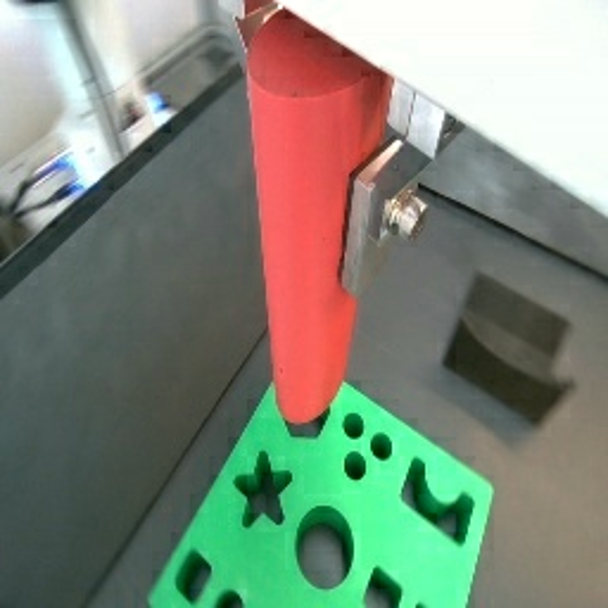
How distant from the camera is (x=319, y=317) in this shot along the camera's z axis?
6.21 inches

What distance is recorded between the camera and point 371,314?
510mm

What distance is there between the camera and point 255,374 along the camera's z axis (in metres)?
0.471

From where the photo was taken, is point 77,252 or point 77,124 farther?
point 77,124

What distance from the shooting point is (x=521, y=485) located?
400 millimetres

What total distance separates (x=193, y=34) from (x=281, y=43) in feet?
3.272

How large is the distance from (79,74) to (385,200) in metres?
0.513

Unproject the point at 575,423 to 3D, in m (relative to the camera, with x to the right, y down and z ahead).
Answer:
(0.326, 0.103, 0.431)

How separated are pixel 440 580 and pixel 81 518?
335mm

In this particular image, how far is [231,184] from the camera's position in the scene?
1.548 feet

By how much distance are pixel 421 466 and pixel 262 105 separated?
33.8 centimetres

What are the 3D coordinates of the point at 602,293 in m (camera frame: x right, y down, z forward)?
(0.428, -0.014, 0.516)

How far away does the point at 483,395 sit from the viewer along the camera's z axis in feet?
1.476

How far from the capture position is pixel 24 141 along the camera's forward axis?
76.4cm

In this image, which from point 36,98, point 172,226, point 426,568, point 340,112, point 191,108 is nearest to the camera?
point 340,112

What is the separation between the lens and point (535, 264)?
544 mm

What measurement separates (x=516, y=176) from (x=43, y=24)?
2.154ft

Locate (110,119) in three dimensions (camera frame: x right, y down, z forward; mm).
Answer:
(-261, -196, 516)

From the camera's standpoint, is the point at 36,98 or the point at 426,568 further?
the point at 36,98

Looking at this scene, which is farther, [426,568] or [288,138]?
[426,568]

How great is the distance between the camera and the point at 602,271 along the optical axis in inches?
20.63

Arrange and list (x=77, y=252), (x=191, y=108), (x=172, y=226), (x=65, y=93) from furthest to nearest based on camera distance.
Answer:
(x=65, y=93) > (x=191, y=108) > (x=172, y=226) > (x=77, y=252)
